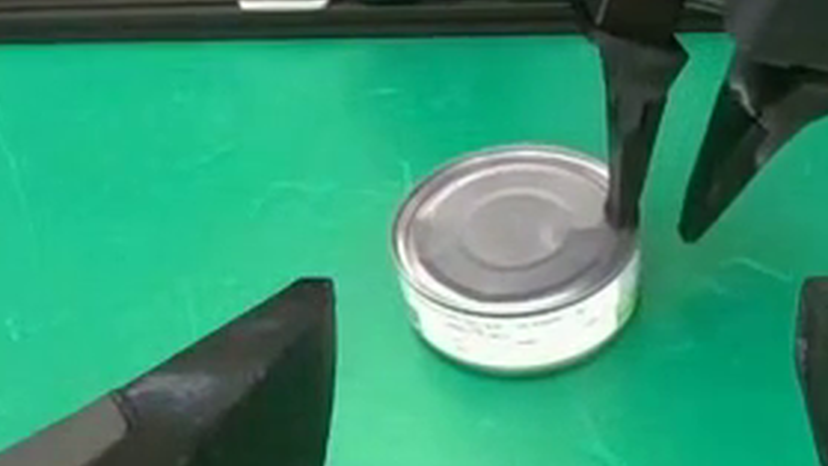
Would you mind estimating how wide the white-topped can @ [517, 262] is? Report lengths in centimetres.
7.1

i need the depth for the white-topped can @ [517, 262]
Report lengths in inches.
12.5

